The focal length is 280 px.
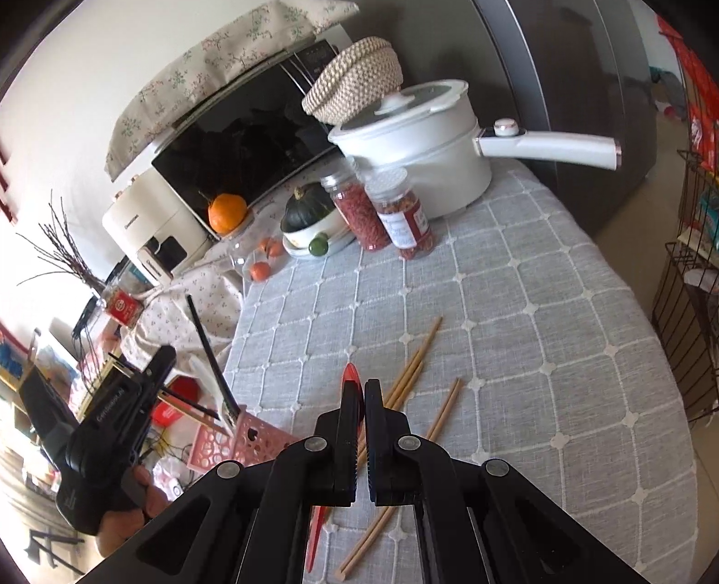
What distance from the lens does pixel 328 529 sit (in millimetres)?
200

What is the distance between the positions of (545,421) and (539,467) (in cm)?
4.0

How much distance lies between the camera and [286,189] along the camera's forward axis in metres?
0.58

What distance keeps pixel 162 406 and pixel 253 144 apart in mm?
1021

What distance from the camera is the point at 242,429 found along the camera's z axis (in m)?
0.22

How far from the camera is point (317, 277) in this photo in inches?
18.48

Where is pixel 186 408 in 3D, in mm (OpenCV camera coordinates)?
(-184, 118, 239)

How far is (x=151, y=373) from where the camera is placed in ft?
0.58

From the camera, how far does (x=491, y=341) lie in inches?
10.13

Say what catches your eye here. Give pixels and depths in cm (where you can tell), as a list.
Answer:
- tablecloth [521,315]: 25.6 cm
- red utensil [350,377]

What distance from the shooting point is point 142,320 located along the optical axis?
62.6 centimetres

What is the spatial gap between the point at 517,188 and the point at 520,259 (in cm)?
15.8

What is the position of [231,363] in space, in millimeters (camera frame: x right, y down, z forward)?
(-222, 119, 439)

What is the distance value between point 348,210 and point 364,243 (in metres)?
0.07

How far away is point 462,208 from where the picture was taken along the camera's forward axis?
404mm

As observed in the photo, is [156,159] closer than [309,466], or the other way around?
[309,466]

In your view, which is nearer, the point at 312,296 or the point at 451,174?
the point at 451,174

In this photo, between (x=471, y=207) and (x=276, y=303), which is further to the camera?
(x=276, y=303)
